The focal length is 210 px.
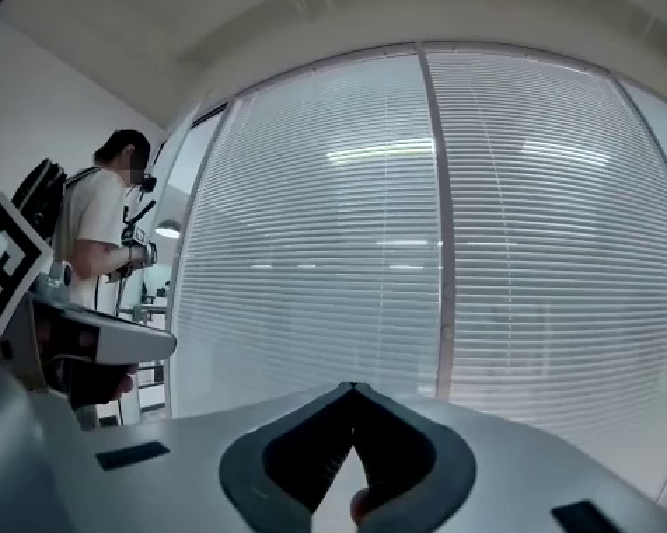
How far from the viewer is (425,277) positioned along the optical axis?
49.0cm

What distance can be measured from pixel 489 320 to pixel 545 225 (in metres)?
0.299

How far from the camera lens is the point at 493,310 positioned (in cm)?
40.9

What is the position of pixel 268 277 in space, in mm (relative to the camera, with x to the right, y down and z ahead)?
(-205, 32, 655)

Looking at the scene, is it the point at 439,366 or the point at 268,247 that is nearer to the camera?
the point at 439,366

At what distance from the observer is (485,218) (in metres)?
0.458

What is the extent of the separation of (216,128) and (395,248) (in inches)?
46.12

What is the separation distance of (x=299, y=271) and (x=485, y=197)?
559 mm

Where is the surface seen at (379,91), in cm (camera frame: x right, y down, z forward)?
(16.2, -67.0, 67.3)

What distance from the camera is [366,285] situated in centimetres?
54.2

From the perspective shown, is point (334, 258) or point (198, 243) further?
point (198, 243)

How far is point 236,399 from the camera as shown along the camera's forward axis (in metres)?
0.601

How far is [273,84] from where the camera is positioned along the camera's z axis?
921mm

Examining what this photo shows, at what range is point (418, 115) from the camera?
59.1cm

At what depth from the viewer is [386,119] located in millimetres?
631

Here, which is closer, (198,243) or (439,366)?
(439,366)

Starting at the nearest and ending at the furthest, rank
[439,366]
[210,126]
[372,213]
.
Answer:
[439,366]
[372,213]
[210,126]

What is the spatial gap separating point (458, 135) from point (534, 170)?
24.6 cm

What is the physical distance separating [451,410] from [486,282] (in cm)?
31.6

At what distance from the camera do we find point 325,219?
626mm

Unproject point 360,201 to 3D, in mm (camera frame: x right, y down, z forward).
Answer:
(78, -190, 598)

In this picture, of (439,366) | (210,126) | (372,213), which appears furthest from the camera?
(210,126)

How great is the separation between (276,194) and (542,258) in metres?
0.819
